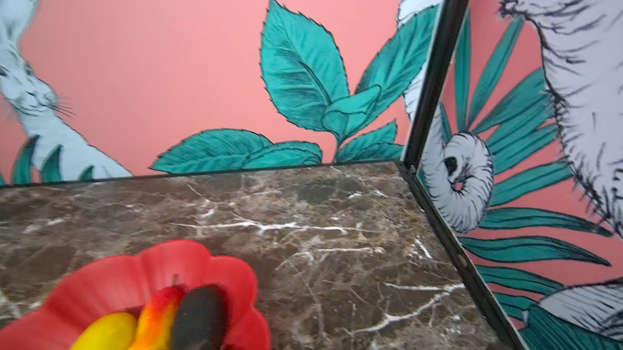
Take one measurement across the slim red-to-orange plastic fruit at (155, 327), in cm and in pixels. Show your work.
Actual size: about 3.7 cm
Edge pixels: (137, 321), (171, 333)
Size in pixels = sqrt((171 - 137)^2 + (333 - 321)^2) = 36 px
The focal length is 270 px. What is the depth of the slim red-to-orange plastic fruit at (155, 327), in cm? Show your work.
Distance = focal length * actual size / size in pixels = 270 * 3.7 / 36 = 27.8 cm
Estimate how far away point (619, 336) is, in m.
0.27
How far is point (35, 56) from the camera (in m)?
0.38
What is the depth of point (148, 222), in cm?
41.2
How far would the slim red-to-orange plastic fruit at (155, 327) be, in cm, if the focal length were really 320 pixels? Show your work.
Distance = focal length * actual size / size in pixels = 320 * 3.7 / 36 = 32.9 cm
